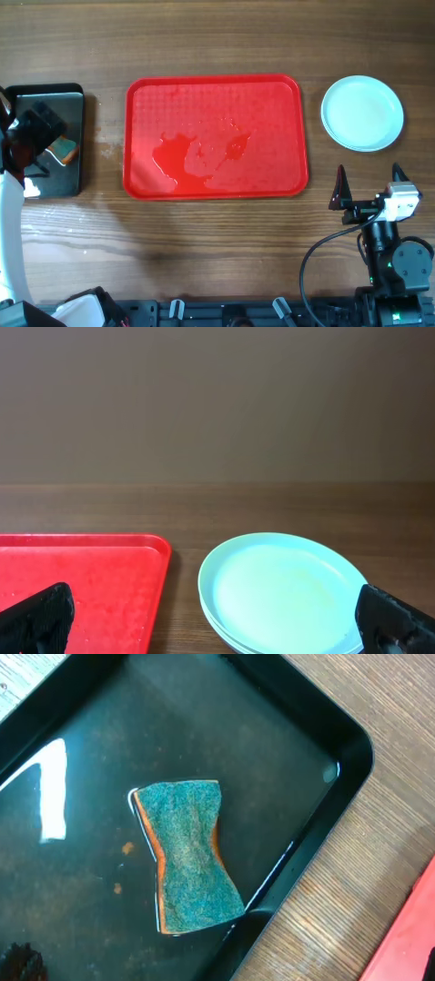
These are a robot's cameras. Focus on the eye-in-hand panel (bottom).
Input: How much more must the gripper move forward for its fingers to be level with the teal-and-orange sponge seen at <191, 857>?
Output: 12.6 centimetres ahead.
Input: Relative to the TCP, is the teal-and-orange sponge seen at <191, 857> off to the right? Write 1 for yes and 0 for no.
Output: 0
